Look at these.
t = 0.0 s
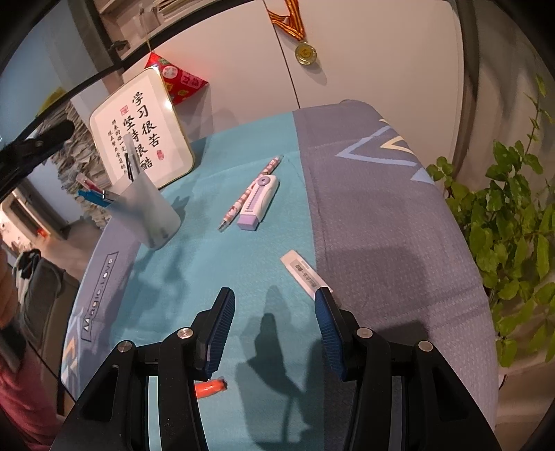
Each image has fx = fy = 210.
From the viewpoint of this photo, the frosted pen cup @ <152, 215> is 231 millimeters away.
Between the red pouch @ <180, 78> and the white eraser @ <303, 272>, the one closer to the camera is the white eraser.
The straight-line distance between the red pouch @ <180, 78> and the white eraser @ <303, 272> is 582 millimeters.
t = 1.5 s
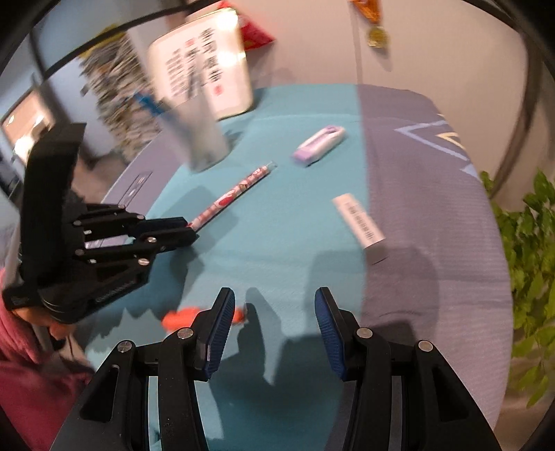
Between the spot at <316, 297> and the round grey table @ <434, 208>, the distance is 142 millimeters.
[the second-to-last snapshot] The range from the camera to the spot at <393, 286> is 147 millimeters.
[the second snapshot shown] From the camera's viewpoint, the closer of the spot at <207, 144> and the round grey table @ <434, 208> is the round grey table @ <434, 208>.
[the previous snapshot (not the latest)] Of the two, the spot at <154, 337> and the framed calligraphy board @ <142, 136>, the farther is the framed calligraphy board @ <142, 136>.
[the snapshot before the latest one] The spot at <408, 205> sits 186 millimeters from the camera.
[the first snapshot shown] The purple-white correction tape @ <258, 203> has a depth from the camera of 229 millimeters.
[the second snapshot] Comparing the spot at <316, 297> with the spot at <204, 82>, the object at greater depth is the spot at <204, 82>.
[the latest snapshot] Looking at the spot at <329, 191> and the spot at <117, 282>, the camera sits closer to the spot at <117, 282>.
